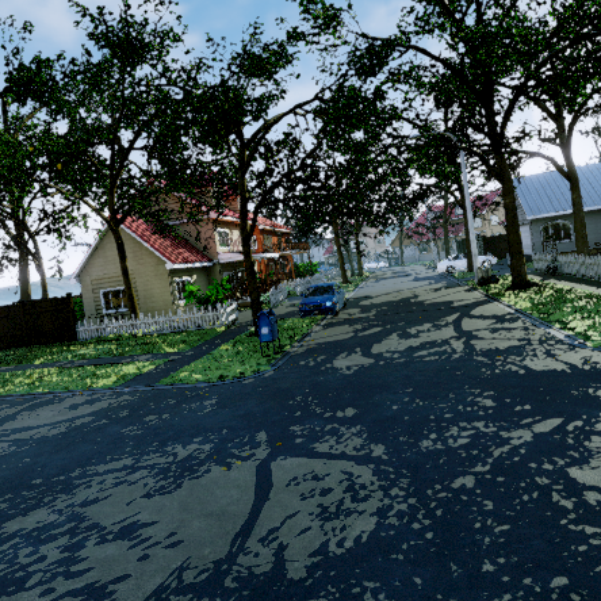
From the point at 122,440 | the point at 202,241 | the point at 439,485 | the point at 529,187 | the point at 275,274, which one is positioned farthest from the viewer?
the point at 275,274

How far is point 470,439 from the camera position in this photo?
589cm

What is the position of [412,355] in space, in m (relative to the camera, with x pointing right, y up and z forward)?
(2.63, -1.30, 10.73)

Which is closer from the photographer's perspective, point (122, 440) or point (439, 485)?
point (439, 485)

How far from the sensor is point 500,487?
15.4 ft

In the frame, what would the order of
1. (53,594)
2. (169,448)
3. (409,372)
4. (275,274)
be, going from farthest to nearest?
(275,274), (409,372), (169,448), (53,594)

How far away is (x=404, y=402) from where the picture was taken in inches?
297

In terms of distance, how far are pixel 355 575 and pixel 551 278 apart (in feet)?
72.8

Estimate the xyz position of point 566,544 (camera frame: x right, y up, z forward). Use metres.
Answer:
(2.13, -1.97, 3.79)

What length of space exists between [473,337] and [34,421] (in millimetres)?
10723

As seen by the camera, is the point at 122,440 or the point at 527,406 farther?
the point at 122,440

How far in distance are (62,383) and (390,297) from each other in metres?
17.5

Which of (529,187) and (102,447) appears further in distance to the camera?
(529,187)

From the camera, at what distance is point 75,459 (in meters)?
6.73

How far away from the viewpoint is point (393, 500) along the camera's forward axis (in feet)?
15.4

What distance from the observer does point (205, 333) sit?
1755 centimetres

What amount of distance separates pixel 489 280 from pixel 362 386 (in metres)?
17.0

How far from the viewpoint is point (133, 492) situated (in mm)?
5461

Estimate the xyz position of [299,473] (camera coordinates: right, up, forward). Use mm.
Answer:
(-32, -2123, 5481)

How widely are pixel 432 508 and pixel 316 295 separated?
52.2 ft

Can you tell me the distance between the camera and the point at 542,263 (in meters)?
25.7

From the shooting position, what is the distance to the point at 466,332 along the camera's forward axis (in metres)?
12.6

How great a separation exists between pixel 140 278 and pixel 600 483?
23.2 meters
